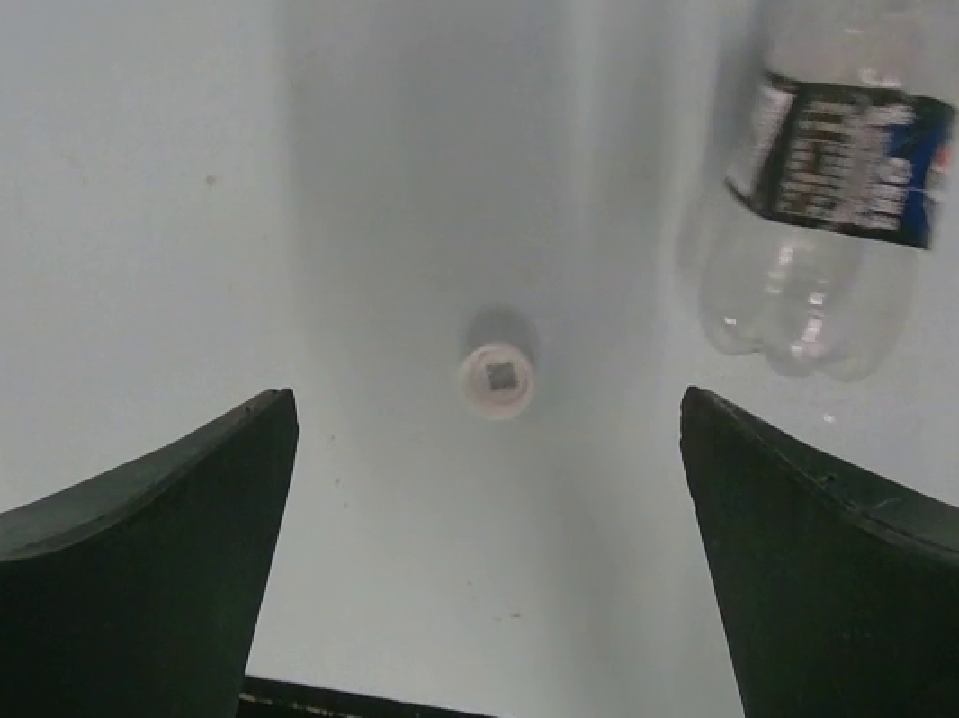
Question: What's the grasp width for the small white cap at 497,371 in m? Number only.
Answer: 0.031

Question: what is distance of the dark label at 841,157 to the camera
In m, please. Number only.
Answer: 0.198

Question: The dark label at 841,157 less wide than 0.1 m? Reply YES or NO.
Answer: YES

